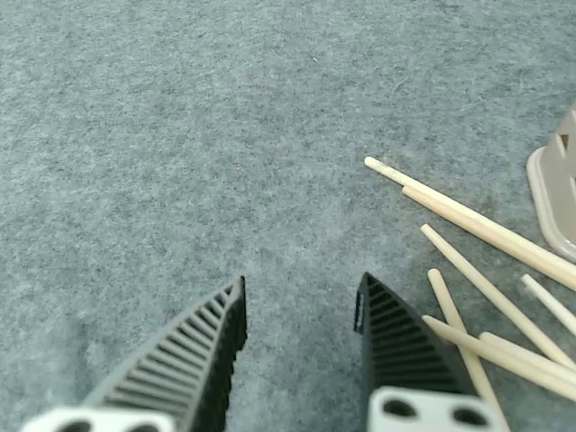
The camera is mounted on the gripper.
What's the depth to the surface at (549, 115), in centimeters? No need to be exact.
Roughly 21 centimeters.

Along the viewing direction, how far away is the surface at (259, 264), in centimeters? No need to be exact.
It's about 19 centimeters away.

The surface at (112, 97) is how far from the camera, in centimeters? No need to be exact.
I'd say 25 centimeters.

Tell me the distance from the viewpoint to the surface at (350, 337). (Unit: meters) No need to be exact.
Roughly 0.17 meters from the viewpoint.

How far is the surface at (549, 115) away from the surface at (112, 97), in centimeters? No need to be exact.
Straight line: 25 centimeters.

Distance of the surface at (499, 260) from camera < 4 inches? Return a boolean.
false

